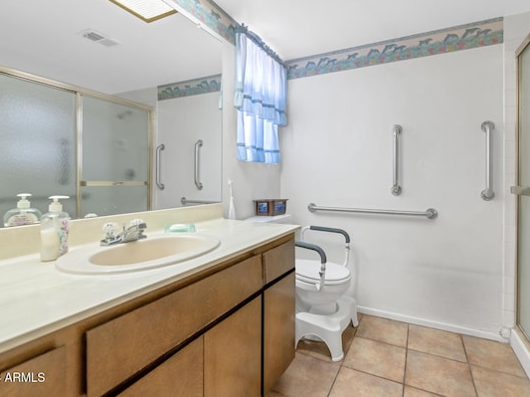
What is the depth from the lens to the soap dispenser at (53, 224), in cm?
85.7
